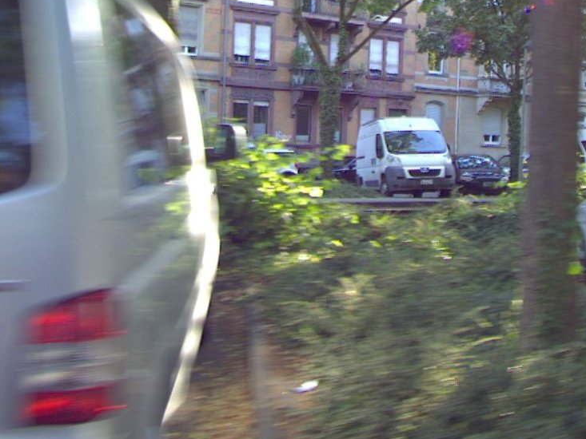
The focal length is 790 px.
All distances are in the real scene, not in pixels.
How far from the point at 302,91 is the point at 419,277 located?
112 ft

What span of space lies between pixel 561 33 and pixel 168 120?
1939mm

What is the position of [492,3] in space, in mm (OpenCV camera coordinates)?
(8016, -8397, 31525)

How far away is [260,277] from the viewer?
22.4ft

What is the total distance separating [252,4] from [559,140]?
114ft

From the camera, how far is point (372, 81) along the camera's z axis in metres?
41.3

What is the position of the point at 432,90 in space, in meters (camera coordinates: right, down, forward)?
(7.71, -6.90, 43.54)

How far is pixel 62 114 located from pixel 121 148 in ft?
1.25

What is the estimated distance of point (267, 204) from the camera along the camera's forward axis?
7.85 meters

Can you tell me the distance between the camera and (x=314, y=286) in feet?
19.4

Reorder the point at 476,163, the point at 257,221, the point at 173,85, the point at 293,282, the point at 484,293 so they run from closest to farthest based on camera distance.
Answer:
the point at 173,85 < the point at 484,293 < the point at 293,282 < the point at 257,221 < the point at 476,163

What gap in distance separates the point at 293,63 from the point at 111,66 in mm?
36821

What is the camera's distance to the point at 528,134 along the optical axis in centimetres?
387

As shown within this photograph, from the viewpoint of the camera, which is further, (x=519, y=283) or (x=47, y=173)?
(x=519, y=283)

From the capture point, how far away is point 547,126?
3.85 meters

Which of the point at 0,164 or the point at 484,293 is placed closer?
the point at 0,164

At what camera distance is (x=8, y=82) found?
1669 mm

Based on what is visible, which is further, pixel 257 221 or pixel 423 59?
pixel 423 59

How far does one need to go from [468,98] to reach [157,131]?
43716 mm

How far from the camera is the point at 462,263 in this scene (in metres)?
6.36

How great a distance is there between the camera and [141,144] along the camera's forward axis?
2.49 meters

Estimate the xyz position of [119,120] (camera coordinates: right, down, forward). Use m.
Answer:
(-0.45, -0.25, 2.01)

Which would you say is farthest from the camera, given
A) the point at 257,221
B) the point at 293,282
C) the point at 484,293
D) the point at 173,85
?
the point at 257,221
